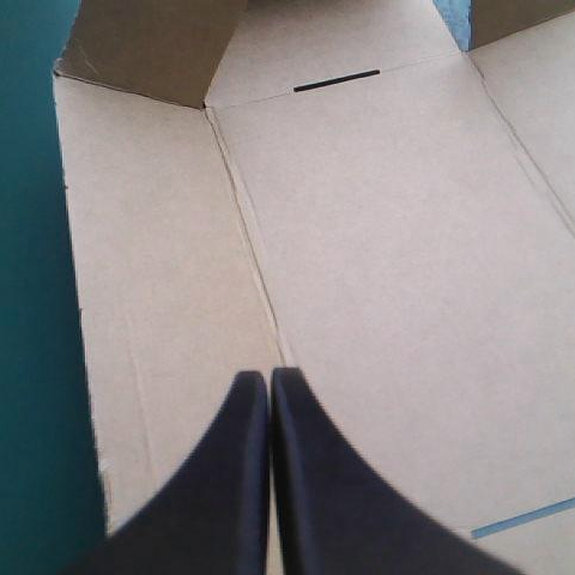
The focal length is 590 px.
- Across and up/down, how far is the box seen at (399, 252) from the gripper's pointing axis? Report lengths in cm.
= right: 7.8, down: 4.3
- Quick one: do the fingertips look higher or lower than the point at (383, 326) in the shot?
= lower
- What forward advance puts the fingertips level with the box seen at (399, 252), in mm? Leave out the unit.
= 211
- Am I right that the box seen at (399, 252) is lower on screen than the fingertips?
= no
